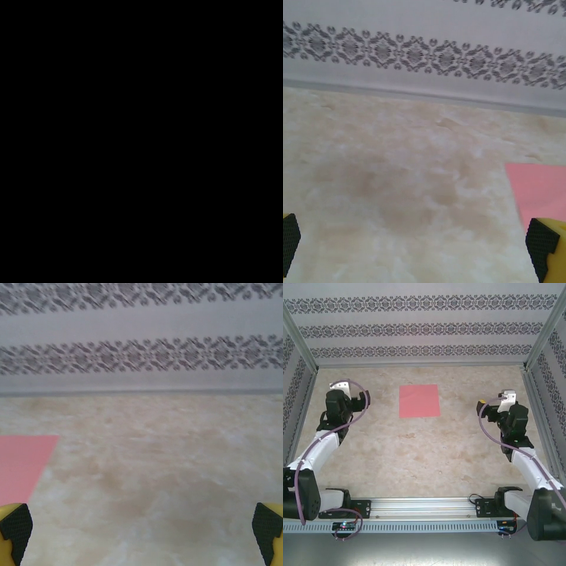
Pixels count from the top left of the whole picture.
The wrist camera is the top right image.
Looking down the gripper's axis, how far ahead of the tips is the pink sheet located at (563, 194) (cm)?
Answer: 21.4 cm
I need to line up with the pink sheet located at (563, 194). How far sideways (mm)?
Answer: Right: 229 mm
